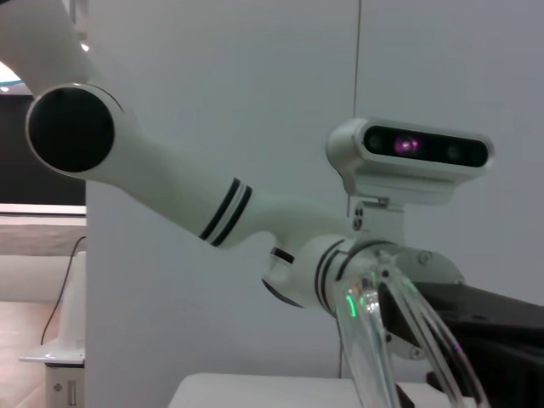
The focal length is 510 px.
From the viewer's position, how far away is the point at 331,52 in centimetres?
70.5

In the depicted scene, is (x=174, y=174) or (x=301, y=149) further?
(x=301, y=149)

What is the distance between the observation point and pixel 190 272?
0.749 meters

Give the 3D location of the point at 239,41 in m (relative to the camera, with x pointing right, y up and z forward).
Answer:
(-0.053, 0.226, 0.709)

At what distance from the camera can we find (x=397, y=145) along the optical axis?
288 mm

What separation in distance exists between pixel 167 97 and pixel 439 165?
20.17 inches

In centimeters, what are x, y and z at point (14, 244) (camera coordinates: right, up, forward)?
(-185.6, -27.3, 367.1)

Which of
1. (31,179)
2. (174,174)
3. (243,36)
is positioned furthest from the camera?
(31,179)

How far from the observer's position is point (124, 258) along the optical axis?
75.4cm

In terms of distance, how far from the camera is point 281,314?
2.458 ft

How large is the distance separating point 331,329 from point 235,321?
14.0 centimetres

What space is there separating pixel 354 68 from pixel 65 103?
45.1cm

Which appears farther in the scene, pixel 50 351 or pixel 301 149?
pixel 50 351

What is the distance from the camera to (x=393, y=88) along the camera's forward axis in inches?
27.83

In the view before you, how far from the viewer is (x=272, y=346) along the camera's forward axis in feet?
2.477

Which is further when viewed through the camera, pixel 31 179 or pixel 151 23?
pixel 31 179

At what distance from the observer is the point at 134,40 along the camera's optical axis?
0.718m

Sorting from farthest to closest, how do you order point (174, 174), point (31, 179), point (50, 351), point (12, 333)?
point (31, 179) > point (12, 333) > point (50, 351) > point (174, 174)

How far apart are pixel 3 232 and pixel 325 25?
394.5 cm

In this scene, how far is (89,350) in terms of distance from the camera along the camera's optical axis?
0.774 meters

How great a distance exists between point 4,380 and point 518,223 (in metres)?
1.987

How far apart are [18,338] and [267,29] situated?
7.238ft

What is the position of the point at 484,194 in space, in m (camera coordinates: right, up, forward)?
(0.285, 0.016, 0.717)
